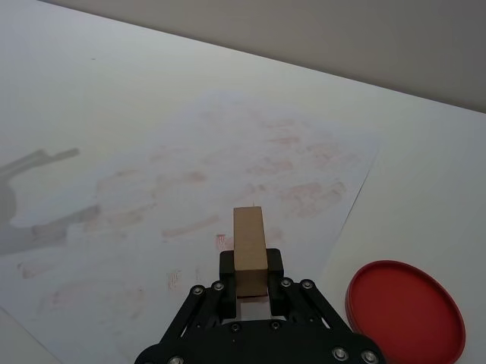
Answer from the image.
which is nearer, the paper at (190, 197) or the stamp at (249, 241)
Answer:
The stamp
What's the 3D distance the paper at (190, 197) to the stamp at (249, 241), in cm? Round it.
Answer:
Around 9 cm
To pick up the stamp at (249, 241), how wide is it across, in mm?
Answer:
Around 19 mm
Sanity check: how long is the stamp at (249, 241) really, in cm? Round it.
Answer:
Around 5 cm
